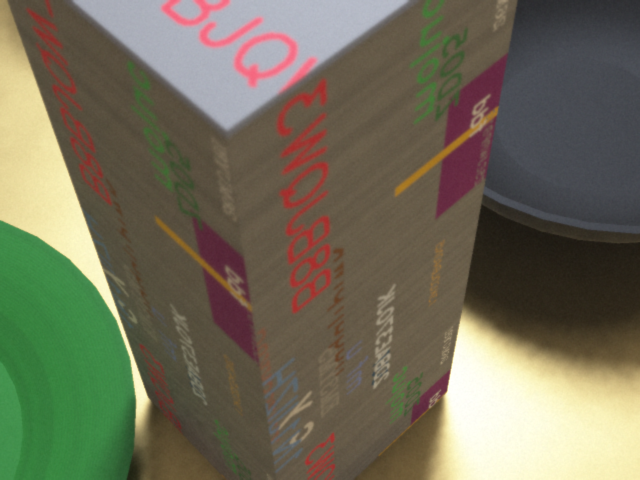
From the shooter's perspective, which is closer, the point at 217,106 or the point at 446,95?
the point at 217,106

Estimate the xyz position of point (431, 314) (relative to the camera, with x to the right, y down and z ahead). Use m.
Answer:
(0.033, 0.022, 0.311)

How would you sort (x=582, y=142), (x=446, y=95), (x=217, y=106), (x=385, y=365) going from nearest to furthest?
(x=217, y=106) < (x=446, y=95) < (x=385, y=365) < (x=582, y=142)

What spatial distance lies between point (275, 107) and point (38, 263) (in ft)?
0.777

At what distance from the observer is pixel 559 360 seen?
15.17 inches

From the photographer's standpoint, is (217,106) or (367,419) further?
(367,419)

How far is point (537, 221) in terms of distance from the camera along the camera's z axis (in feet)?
1.198

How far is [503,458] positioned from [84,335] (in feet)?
0.504

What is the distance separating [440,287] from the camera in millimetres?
302

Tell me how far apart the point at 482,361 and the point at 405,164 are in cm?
16.8

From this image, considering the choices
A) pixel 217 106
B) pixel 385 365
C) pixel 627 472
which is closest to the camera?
pixel 217 106

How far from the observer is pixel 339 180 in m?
0.216

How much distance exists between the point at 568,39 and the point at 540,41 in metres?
0.012

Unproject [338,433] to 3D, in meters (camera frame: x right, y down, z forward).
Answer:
(0.006, 0.058, 0.318)

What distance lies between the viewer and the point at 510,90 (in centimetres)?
45.4

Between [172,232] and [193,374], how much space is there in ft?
0.261

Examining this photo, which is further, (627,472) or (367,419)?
(627,472)

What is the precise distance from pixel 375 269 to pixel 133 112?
0.263ft

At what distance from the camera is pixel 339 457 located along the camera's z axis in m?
0.333

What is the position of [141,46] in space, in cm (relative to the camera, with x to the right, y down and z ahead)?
(-3.2, -3.4, 18.8)

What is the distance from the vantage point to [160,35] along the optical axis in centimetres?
19.0

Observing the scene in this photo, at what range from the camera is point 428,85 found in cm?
21.8

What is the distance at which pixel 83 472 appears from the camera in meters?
0.351
